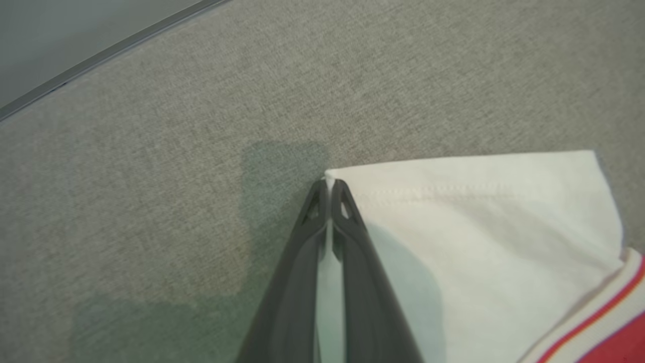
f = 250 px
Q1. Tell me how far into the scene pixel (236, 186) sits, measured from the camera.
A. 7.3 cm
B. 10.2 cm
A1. B.

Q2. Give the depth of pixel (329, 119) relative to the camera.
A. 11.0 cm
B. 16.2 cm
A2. A.

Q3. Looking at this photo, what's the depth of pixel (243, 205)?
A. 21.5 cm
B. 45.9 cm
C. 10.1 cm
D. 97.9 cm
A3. C.

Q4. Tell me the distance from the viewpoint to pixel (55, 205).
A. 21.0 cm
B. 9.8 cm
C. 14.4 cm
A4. B.

